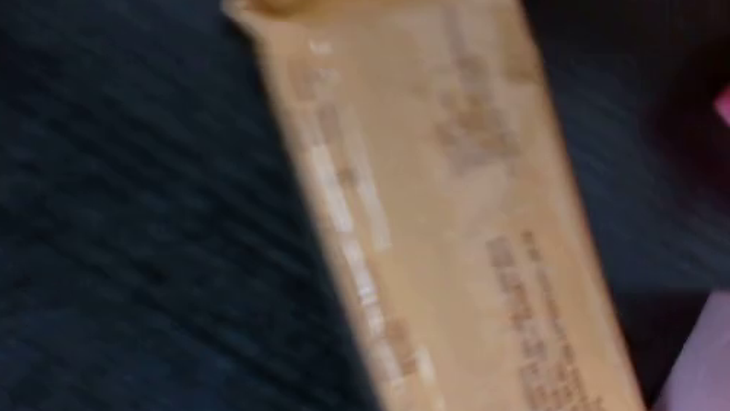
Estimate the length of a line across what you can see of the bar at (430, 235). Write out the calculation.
Real size ~ 5.9 cm
Edges: (333, 274), (573, 180)
Size in the image = sqrt((573 - 333)**2 + (274 - 180)**2) = 258 px
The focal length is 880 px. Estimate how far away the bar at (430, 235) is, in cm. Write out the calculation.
Depth = focal length * real size / size in the image = 880 * 5.9 / 258 = 20.1 cm
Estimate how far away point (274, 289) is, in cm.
19.4
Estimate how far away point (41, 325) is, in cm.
18.7
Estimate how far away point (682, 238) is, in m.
0.207
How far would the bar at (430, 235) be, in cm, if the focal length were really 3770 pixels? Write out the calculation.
Depth = focal length * real size / size in the image = 3770 * 5.9 / 258 = 86.2 cm
